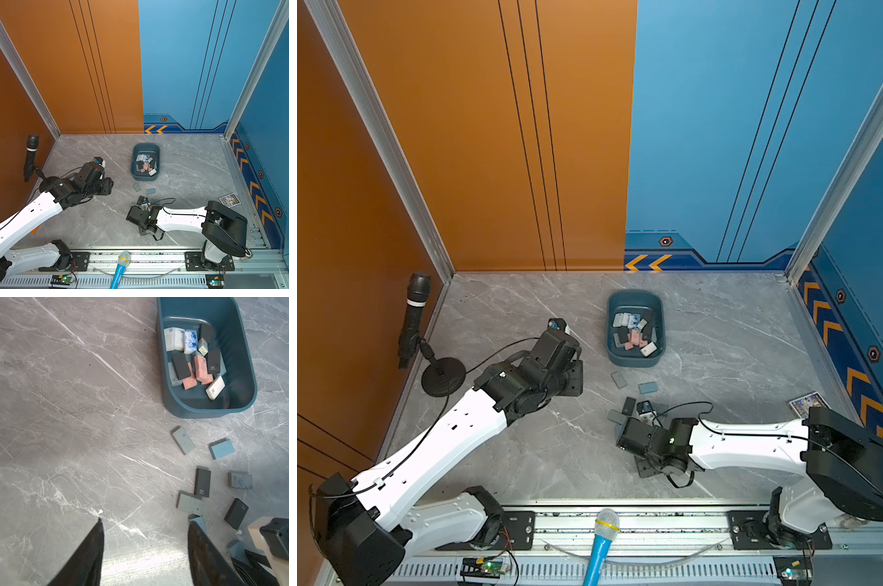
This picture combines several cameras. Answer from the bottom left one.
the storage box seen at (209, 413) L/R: right
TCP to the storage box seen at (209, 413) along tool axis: 19 cm
